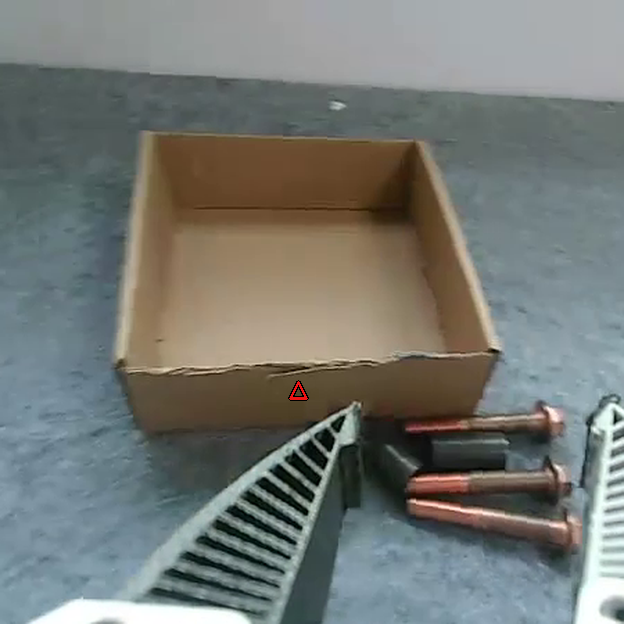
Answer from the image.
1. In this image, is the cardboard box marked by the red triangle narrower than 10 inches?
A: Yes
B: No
A
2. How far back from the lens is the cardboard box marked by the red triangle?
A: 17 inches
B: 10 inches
B
